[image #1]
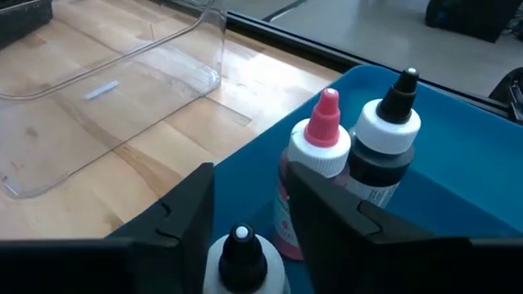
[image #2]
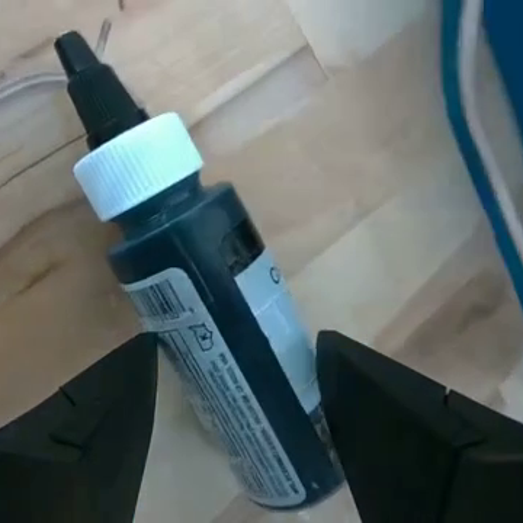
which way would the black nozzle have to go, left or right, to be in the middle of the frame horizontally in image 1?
Left
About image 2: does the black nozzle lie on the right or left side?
Left
